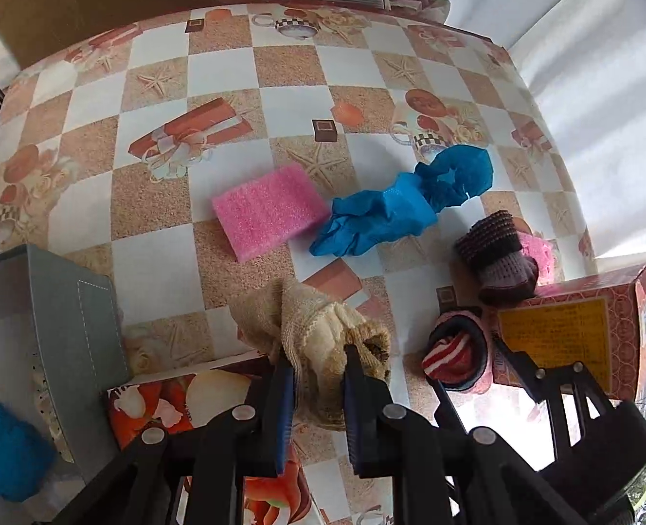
Depth reading at the point at (163, 284)? Tell me briefly.
Answer:
Estimated at 18.6 cm.
In this picture, how far from the camera is the point at (525, 228)? Answer in a sentence.
Answer:
Its depth is about 28.1 cm.
what is distance between the point at (438, 39) and the point at (163, 284)
Answer in a sentence.
Answer:
My estimate is 45.7 cm.
Is the point at (521, 65) more in the foreground than the point at (567, 339)?
Answer:
no
Hey, which is nearer the camera, the point at (438, 39) or the point at (335, 320)? Tell me briefly.
Answer:
Closer: the point at (335, 320)
